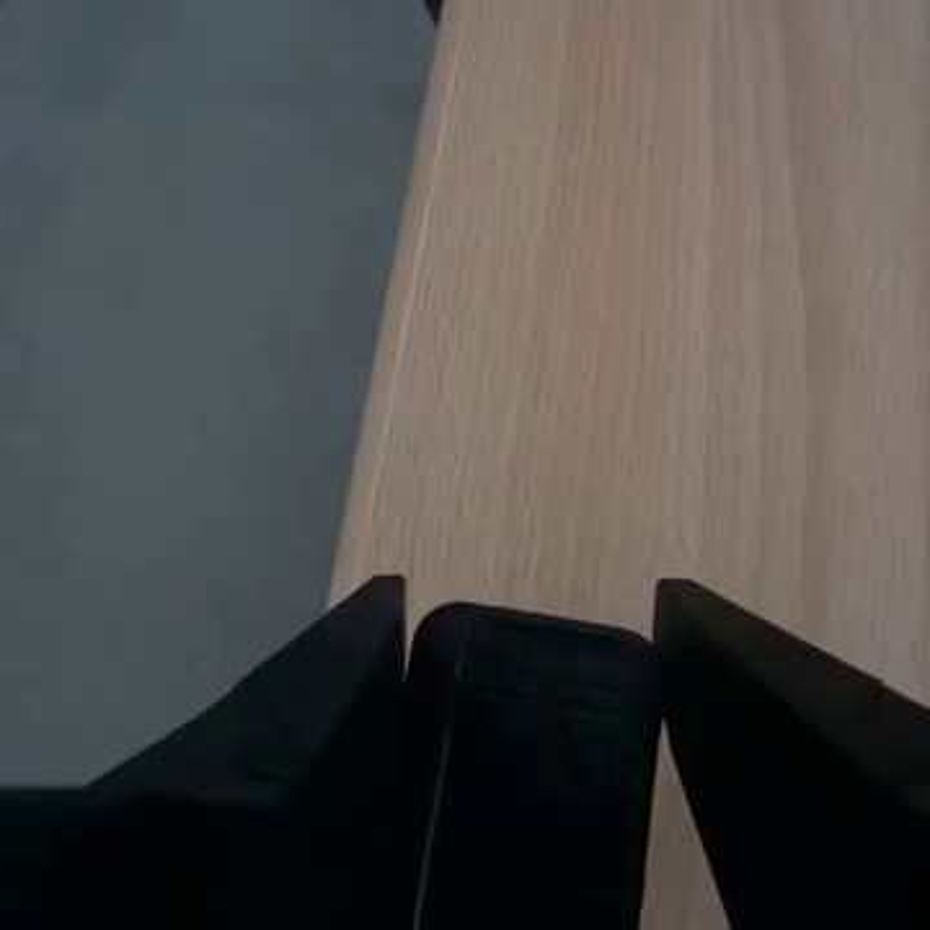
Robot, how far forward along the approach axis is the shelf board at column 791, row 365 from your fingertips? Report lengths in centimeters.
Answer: Approx. 8.1 cm
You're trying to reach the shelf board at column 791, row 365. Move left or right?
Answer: Right
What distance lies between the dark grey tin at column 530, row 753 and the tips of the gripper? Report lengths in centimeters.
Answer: Approx. 2.3 cm
